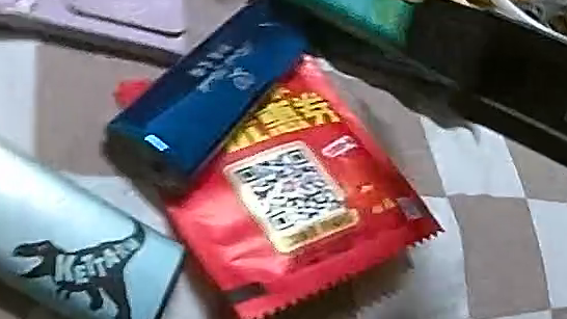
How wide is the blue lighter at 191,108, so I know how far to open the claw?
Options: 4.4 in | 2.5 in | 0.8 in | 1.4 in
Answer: 0.8 in
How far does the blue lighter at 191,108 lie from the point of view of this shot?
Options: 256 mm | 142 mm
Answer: 142 mm
